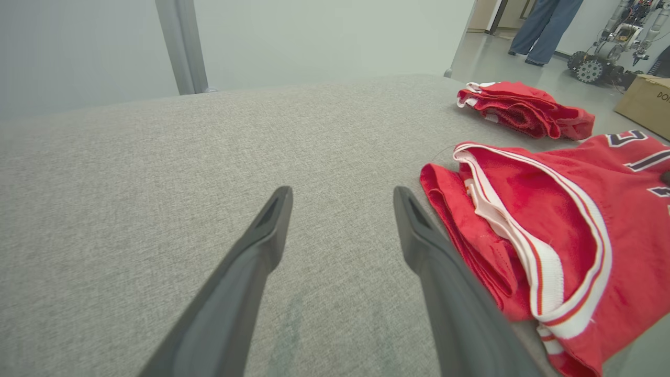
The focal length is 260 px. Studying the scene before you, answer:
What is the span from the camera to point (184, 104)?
313 mm

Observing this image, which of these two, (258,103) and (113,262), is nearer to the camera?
(113,262)

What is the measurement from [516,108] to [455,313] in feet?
1.196

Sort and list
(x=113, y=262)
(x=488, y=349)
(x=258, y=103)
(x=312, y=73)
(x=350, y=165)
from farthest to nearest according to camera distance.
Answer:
(x=312, y=73) > (x=258, y=103) > (x=350, y=165) > (x=113, y=262) > (x=488, y=349)

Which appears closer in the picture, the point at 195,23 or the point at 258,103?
the point at 258,103

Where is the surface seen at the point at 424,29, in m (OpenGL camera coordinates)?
(0.309, 0.521, -0.892)

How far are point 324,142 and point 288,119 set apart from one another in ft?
0.203

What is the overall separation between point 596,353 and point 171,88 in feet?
2.560

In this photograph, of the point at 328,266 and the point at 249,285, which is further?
the point at 328,266

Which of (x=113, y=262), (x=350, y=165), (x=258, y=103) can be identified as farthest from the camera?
(x=258, y=103)

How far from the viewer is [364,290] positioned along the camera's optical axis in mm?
157

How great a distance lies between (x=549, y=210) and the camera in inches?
7.48

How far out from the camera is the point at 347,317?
14.5cm

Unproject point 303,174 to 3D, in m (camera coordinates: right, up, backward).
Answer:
(-0.029, 0.003, -0.224)

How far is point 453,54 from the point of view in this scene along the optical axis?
1041mm

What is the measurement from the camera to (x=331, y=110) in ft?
1.082

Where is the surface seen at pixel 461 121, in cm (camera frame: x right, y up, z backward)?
(17.7, 7.9, -35.9)

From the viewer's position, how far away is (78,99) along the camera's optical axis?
50.8 cm

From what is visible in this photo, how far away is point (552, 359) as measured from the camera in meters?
0.147

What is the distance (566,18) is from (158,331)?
12.747 ft

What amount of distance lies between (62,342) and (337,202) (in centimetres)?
17.5

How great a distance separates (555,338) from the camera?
0.149 metres

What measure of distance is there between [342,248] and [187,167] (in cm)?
14.7
